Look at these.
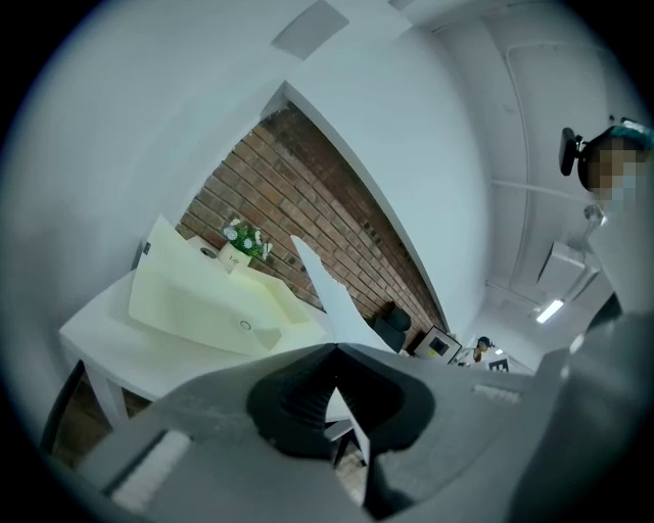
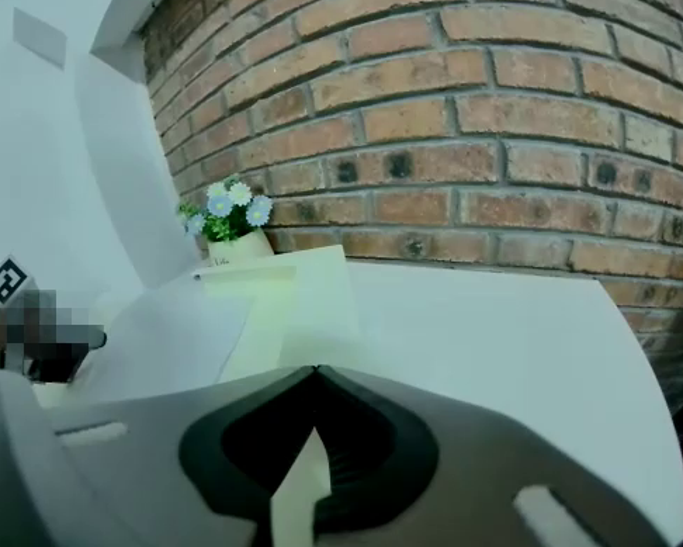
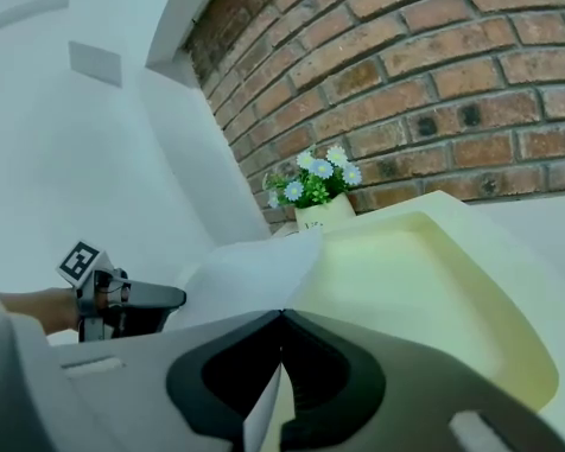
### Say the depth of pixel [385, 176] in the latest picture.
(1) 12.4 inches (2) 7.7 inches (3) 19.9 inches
1

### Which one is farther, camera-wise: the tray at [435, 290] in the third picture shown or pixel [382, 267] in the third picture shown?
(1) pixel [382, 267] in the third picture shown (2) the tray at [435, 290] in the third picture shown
1

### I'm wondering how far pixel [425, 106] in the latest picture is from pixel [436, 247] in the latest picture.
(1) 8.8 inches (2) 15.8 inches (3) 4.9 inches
1

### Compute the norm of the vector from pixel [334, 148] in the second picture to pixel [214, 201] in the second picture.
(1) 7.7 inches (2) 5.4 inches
1

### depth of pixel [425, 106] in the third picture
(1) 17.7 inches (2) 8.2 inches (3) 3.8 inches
2

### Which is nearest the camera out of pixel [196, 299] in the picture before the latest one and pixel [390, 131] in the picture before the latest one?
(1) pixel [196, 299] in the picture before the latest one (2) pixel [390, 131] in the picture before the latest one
2

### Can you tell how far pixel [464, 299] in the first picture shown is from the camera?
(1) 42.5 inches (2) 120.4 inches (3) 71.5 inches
3

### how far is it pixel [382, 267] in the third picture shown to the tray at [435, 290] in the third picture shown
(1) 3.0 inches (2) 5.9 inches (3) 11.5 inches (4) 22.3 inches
1

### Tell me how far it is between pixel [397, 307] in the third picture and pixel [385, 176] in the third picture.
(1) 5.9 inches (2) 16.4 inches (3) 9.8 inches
3

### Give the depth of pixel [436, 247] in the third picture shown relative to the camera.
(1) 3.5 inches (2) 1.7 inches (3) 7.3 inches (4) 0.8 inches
3

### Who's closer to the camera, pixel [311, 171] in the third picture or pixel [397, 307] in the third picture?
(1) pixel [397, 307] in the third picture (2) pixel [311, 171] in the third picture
1

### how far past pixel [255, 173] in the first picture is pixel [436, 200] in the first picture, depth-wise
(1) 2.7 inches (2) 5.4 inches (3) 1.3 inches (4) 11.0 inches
4

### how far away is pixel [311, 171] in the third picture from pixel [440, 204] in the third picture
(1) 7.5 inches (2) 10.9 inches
1

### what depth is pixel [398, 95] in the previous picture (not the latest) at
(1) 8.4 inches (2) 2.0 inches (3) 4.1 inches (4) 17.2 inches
1

